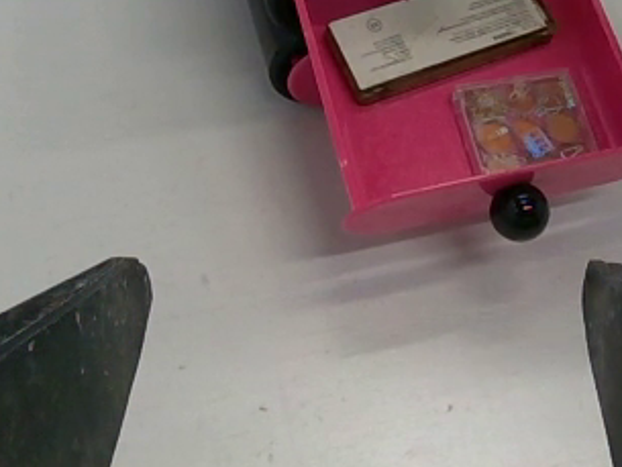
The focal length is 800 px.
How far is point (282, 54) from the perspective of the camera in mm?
464

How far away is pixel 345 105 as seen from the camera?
1.431ft

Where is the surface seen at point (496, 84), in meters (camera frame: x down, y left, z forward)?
(-0.084, -0.104, 0.439)

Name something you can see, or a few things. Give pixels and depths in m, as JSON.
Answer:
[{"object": "eyeshadow palette", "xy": [527, 121], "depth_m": 0.431}, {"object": "labelled flat case", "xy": [437, 29], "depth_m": 0.443}, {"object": "worktop", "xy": [21, 143], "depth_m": 0.498}]

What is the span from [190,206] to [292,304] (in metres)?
0.087

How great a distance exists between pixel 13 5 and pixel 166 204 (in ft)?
0.664

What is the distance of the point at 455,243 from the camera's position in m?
0.462

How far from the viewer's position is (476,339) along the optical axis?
43.0cm

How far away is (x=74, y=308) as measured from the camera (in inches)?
4.86

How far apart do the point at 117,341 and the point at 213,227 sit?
1.078ft

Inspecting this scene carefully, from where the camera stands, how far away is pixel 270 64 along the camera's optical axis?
479 mm

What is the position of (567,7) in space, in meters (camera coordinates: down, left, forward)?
(-0.134, -0.152, 0.454)

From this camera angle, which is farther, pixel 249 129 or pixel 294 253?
pixel 249 129

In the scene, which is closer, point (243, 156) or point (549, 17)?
point (549, 17)

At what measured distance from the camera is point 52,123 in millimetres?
507

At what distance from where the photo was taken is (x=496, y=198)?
40.1 centimetres

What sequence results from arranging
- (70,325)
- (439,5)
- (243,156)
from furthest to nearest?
(243,156)
(439,5)
(70,325)

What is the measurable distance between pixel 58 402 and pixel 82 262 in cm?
34.9
